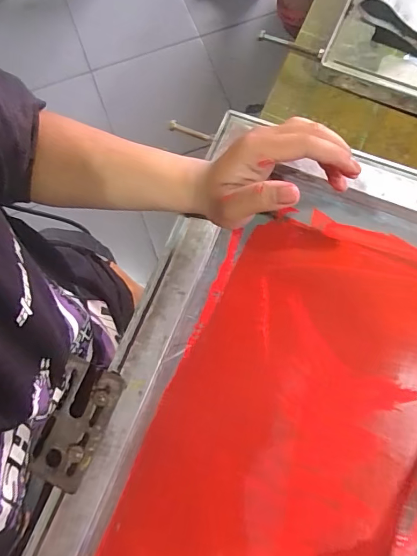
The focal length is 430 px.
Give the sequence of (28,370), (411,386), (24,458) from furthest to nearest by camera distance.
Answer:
(411,386) → (24,458) → (28,370)

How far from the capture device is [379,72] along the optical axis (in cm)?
36.1

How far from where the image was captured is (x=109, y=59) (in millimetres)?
1463

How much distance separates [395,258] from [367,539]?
0.202 meters

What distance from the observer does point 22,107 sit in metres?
0.326

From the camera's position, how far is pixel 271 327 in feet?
1.182

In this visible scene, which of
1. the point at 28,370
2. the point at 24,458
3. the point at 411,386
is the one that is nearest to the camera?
the point at 28,370

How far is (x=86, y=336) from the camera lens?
14.00 inches

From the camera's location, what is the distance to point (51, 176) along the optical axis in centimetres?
34.8

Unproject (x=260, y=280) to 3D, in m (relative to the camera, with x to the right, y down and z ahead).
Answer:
(0.044, 0.000, 0.366)

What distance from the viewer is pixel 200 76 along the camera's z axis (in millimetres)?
1466

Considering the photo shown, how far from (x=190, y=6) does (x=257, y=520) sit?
61.34 inches

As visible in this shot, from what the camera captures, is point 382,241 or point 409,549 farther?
point 382,241

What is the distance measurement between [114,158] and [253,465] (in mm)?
258

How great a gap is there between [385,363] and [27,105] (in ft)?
1.155

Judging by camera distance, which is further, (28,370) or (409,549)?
(409,549)

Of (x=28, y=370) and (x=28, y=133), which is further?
(x=28, y=133)

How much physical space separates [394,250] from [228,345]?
16.0 cm

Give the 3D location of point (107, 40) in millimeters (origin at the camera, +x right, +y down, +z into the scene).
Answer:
(-376, -877, 1454)

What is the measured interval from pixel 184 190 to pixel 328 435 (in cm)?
21.4

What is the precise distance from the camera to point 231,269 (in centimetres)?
37.1

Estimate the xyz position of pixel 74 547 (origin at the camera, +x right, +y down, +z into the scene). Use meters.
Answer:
(-0.090, 0.177, 0.329)

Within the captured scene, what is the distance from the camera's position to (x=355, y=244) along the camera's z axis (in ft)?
1.186
